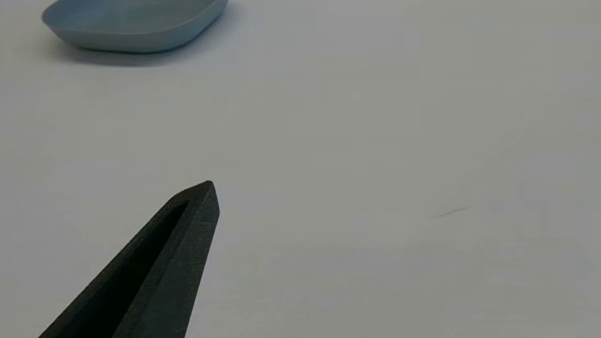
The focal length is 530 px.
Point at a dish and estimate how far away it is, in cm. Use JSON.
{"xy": [137, 6], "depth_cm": 51.8}
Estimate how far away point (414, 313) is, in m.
0.275
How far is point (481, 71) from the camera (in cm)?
42.7
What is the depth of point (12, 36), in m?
0.472
